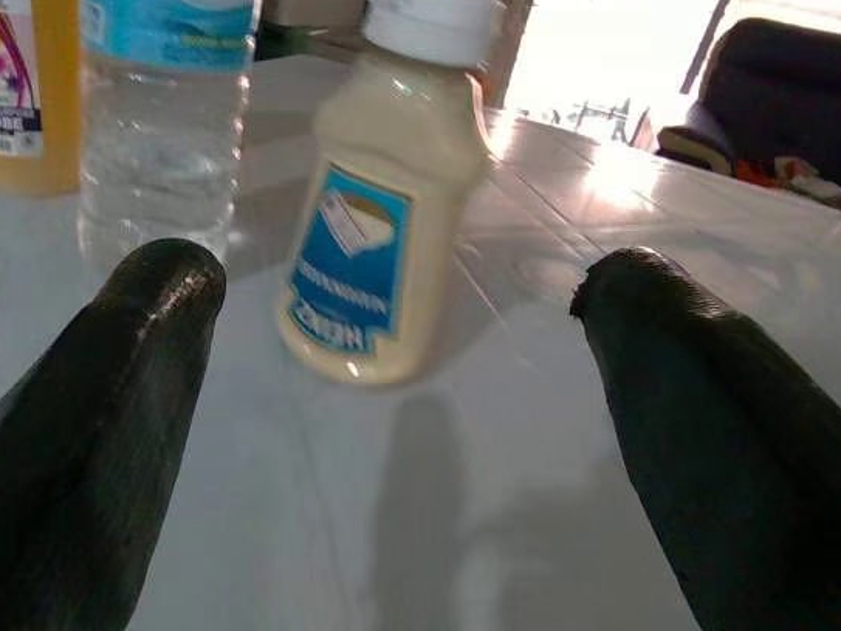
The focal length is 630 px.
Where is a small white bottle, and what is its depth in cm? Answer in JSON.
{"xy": [403, 151], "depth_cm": 18.0}
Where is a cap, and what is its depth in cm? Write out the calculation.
Position in the image: (426, 19)
Opposite edges: (370, 5), (496, 37)
Apparent size = √((496 − 370)² + (37 − 5)²) = 130 px
Physical size ≈ 3.8 cm
Depth = focal length × physical size / apparent size = 630 × 3.8 / 130 = 18.4 cm
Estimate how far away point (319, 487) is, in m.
0.186
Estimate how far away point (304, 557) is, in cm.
16.4
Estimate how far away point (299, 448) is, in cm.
19.7
